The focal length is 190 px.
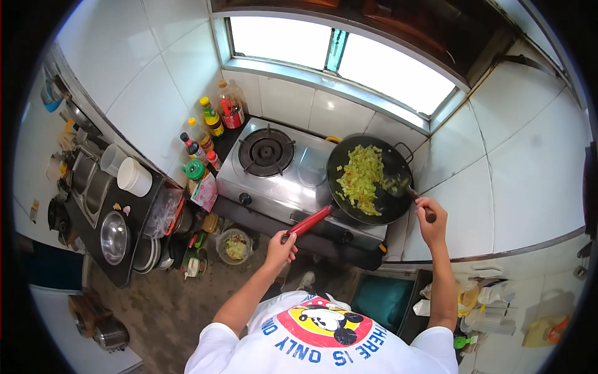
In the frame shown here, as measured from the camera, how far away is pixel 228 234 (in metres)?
1.232

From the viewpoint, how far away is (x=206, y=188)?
681 mm

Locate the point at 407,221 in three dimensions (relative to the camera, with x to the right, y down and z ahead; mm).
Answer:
(390, 119, 650)

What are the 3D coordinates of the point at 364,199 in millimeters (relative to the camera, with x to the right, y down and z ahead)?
(217, 36, 683)

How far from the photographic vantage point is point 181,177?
744 mm

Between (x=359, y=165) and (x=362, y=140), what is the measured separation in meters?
0.107

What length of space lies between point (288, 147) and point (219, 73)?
48.3 centimetres

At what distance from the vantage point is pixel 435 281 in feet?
1.073

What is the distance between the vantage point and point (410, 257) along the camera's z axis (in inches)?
24.09

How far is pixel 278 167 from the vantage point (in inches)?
28.29

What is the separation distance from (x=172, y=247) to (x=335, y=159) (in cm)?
97.8

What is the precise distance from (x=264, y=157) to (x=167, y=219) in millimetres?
542

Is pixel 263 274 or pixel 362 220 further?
pixel 362 220

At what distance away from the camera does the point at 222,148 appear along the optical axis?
2.958 feet

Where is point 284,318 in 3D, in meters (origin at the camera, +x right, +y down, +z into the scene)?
(-0.033, 0.201, 0.250)

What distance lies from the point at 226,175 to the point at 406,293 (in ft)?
3.321

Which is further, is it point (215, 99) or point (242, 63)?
point (215, 99)

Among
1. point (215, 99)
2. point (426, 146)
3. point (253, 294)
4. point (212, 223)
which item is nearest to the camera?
point (253, 294)

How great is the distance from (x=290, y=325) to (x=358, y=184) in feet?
1.838

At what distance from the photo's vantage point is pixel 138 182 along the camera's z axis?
52.7cm

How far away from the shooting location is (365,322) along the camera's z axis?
247 mm

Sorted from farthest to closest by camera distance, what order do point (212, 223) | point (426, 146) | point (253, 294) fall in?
1. point (212, 223)
2. point (426, 146)
3. point (253, 294)
